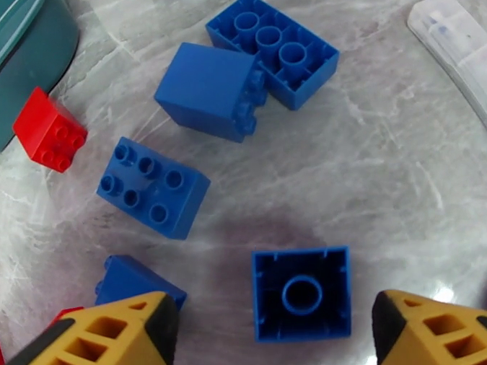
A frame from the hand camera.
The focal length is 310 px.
my fingertips and the dark teal tray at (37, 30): how far apart?
A: 9.6 centimetres
B: 19.7 centimetres
C: 40.7 centimetres
B: 19.7 centimetres
Sideways and up-down adjustment to point the claw at the blue brick at (159, 191)?
A: left 5.3 centimetres, then up 1.3 centimetres
B: right 5.3 centimetres, then up 1.3 centimetres
A: left 5.3 centimetres, then up 1.3 centimetres
How far is it, along the gripper's heading, from the fingertips to the blue brick at (159, 191)?
A: 11.4 centimetres
B: 4.8 centimetres
C: 7.4 centimetres
D: 17.5 centimetres
B: 4.8 centimetres
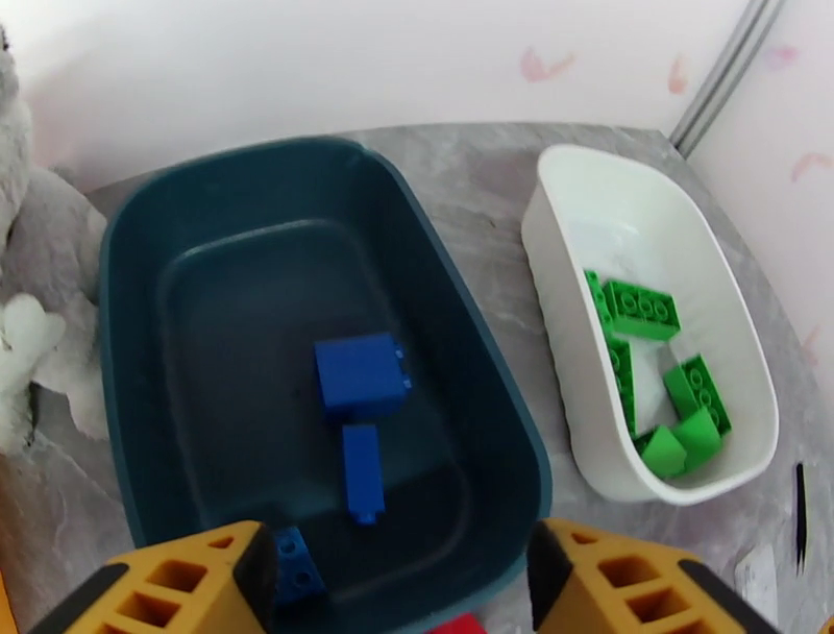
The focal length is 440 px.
my fingertips and the blue brick at (360, 441): how far apart?
A: 9.9 centimetres
B: 6.2 centimetres
C: 3.8 centimetres
D: 16.0 centimetres
A: 9.9 centimetres
Sideways and up-down adjustment to point the claw at the dark teal tray at (253, 253)?
A: left 9.4 centimetres, then up 0.5 centimetres
B: right 9.4 centimetres, then up 0.5 centimetres
A: left 9.4 centimetres, then up 0.5 centimetres
How far is it, along the gripper's heading, from the fingertips to the plush dog at (50, 225)?
A: 25.5 centimetres
B: 44.3 centimetres
C: 14.7 centimetres
D: 8.5 centimetres
D: 8.5 centimetres
